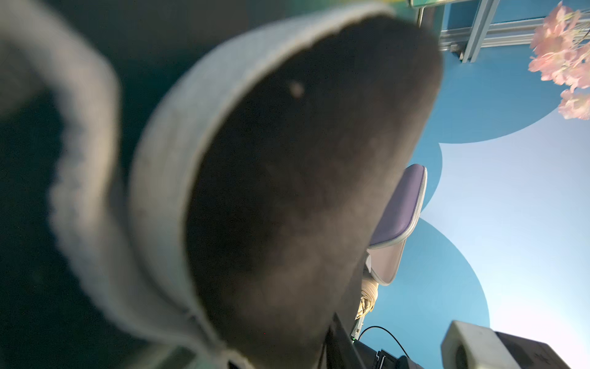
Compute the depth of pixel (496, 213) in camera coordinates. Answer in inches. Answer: 21.3 inches.
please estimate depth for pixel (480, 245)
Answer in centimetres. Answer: 56.2 centimetres.
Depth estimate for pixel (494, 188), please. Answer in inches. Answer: 21.3 inches.
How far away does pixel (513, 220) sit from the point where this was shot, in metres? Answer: 0.525 metres.
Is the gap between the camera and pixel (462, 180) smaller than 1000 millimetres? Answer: Yep.
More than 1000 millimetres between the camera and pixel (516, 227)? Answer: Nope.
